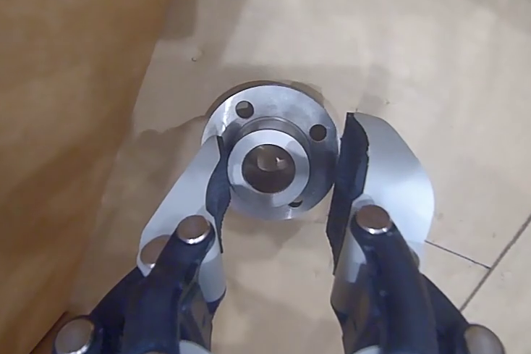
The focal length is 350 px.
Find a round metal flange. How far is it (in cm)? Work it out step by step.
Position in the image: (280, 137)
Edges: (248, 85), (304, 212)
Size in pixels = √((304 - 248)² + (212 - 85)²) = 139 px
Actual size ≈ 5.1 cm
Distance from the camera = focal length × actual size / size in pixels = 350 × 5.1 / 139 = 12.8 cm
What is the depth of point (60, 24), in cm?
7.5
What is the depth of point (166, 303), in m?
0.070
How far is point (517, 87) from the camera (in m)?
0.135
